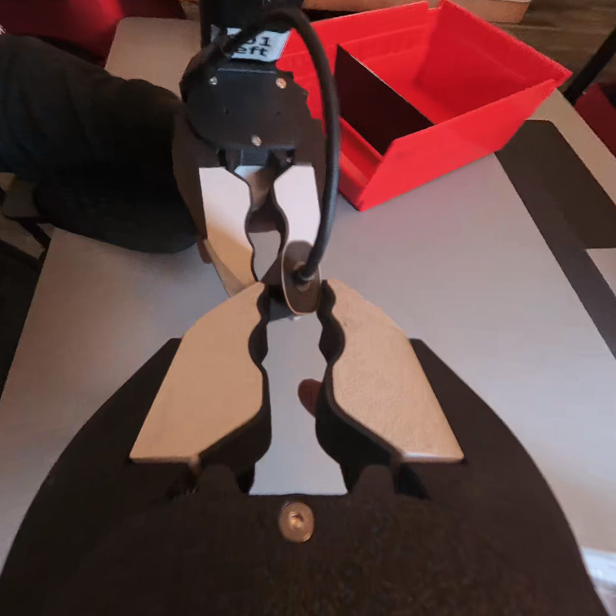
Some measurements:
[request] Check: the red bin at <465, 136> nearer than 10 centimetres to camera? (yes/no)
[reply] no
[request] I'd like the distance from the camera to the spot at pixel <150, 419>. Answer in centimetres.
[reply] 6.9
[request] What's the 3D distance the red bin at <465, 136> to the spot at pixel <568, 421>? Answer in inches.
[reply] 12.0
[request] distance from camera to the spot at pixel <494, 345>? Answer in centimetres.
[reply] 31.3
